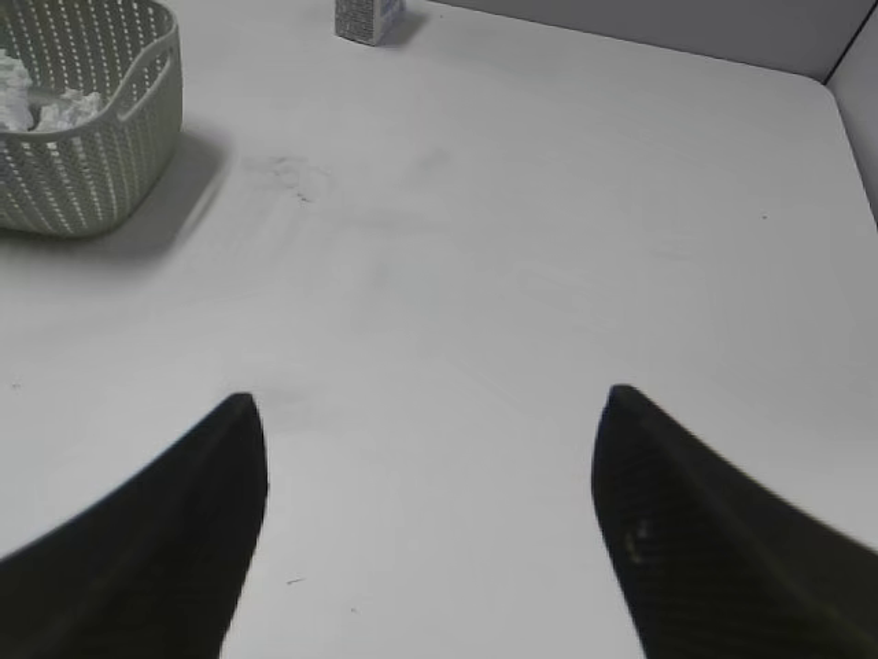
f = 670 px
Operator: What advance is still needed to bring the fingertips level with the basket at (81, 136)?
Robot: roughly 252 millimetres
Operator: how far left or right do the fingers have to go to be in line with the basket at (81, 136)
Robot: left: 174 millimetres
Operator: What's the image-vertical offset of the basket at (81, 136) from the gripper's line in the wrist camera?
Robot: up: 9 millimetres
